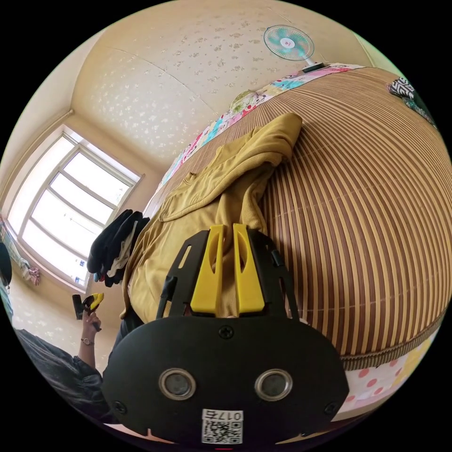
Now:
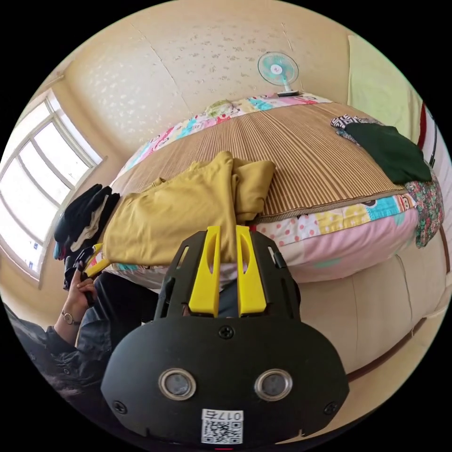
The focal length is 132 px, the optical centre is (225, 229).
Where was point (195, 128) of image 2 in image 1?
[221, 128]
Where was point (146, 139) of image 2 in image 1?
[179, 151]
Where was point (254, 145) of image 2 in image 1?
hidden
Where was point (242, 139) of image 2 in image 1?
hidden
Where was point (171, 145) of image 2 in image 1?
[197, 152]
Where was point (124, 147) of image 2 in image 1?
[159, 162]
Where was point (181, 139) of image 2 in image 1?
[207, 144]
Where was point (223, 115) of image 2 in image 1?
[248, 107]
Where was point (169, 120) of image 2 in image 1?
[196, 126]
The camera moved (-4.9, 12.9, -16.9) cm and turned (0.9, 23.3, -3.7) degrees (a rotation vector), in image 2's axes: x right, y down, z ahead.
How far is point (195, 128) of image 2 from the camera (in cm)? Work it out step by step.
Match in image 1: (221, 128)
Lens distortion: too large to triangulate
Estimated depth ≈ 91.5 cm
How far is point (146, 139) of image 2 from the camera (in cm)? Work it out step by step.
Match in image 1: (179, 151)
Lens distortion: too large to triangulate
Estimated depth ≈ 150.2 cm
